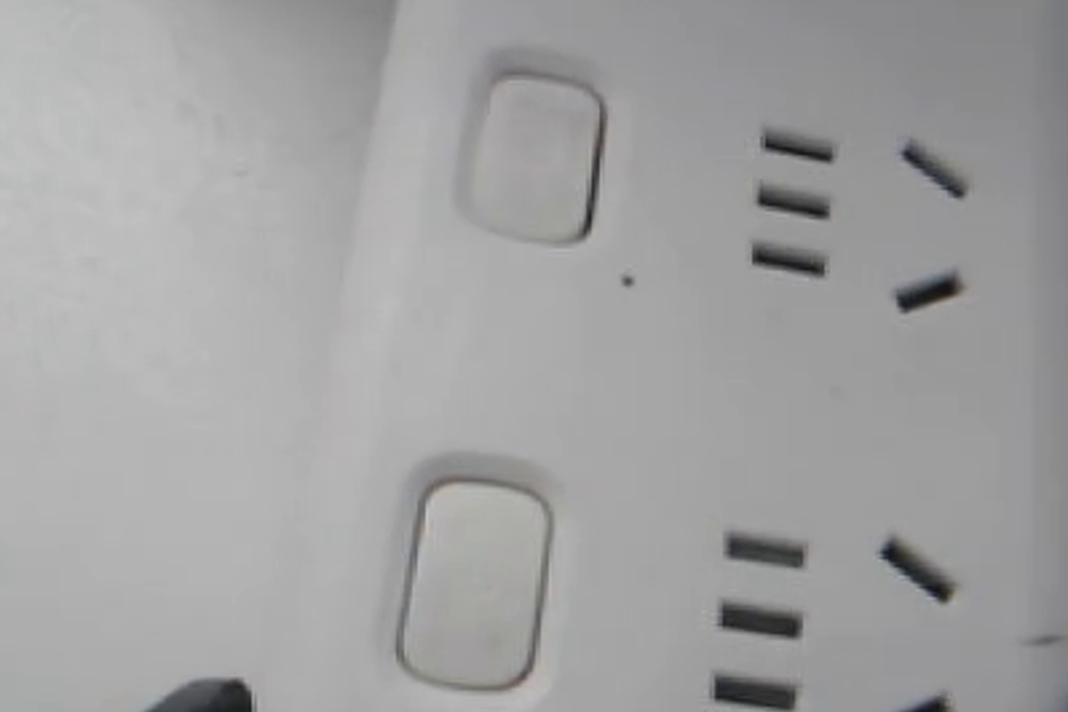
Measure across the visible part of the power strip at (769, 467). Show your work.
Real span ~ 6.8 cm
Opposite edges: (319, 467), (1058, 467)
Span in pixels = 1058 - 319 = 739 px
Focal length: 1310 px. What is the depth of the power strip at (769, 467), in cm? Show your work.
Depth = focal length * real span / span in pixels = 1310 * 6.8 / 739 = 12.1 cm
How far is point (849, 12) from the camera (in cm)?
13.4
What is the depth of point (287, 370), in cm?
14.1
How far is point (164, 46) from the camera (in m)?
0.15
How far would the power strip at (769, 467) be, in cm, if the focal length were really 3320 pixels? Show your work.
Depth = focal length * real span / span in pixels = 3320 * 6.8 / 739 = 30.5 cm
